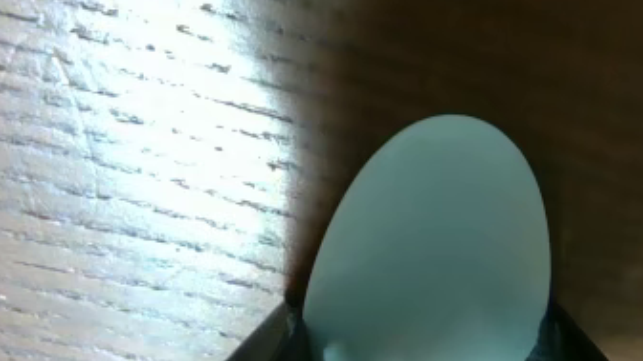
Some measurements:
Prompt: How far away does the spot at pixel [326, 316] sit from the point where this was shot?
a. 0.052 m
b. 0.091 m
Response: b

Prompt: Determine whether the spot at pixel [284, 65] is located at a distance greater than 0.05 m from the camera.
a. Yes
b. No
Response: a

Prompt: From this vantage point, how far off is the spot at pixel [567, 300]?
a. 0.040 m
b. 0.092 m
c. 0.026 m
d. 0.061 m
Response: b

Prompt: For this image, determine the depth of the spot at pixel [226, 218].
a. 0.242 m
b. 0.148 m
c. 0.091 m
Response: c

